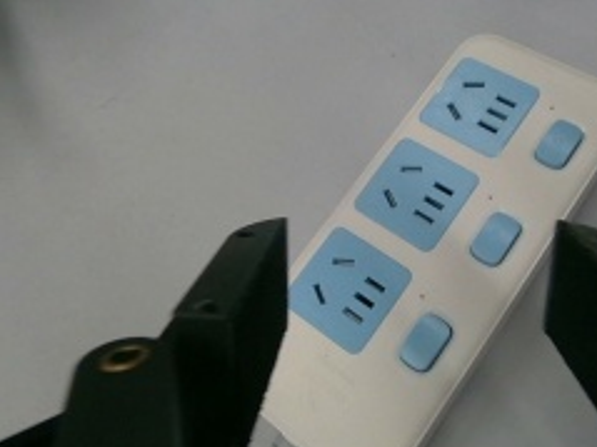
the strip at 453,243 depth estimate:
17.9 cm
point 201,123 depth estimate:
27.0 cm
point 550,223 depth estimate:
17.2 cm
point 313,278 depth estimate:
18.9 cm
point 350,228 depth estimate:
19.1 cm
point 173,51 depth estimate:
29.4 cm
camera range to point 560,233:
9.7 cm
